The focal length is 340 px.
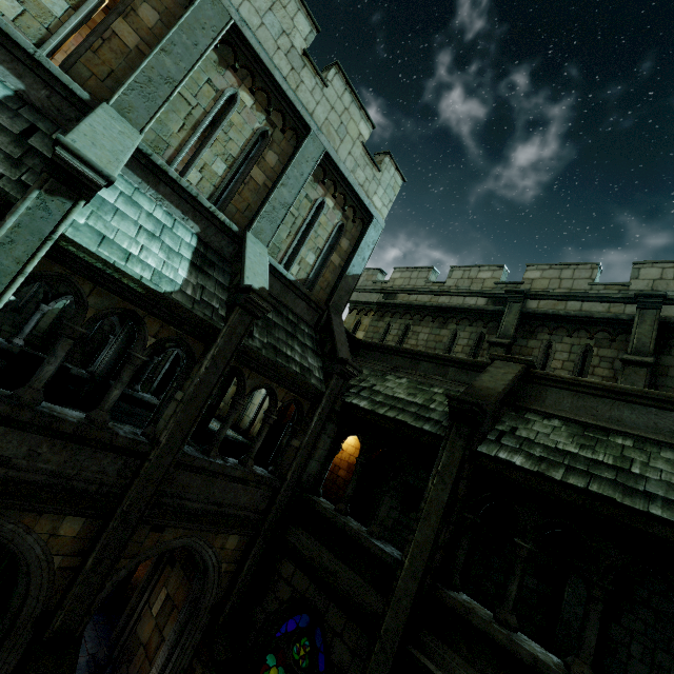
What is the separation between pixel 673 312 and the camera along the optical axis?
9.16m

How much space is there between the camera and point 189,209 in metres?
7.10

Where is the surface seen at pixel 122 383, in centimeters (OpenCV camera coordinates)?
(-359, 79, 565)

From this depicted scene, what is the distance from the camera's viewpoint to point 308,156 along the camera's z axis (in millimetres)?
8758

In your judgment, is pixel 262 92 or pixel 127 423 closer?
pixel 262 92

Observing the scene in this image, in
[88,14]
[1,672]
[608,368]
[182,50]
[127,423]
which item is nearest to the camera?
[1,672]

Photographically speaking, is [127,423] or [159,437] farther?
[127,423]

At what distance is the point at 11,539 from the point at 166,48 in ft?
28.0

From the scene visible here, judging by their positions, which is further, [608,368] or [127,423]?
[127,423]

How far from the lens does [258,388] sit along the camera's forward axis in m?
7.51

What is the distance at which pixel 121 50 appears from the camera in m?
6.00

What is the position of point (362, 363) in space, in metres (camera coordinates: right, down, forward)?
(0.80, 0.83, 10.47)

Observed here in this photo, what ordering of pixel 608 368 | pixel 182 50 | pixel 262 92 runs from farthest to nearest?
pixel 608 368 > pixel 262 92 > pixel 182 50

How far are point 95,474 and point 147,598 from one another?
6099 mm

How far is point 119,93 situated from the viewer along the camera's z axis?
585cm

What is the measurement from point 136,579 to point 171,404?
419 inches

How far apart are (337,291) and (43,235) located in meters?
6.85

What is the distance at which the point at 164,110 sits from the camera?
6.59 m

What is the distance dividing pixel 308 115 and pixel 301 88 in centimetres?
59

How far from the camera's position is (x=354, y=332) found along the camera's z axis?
16688 millimetres

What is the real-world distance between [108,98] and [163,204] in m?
1.79

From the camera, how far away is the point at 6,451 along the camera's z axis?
4.62 meters

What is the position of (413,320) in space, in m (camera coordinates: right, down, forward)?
(3.32, -0.71, 14.66)
